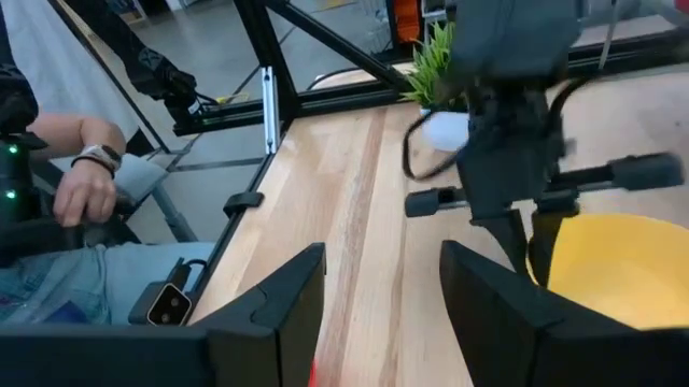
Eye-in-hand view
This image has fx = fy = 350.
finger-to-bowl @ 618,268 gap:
0.279 m
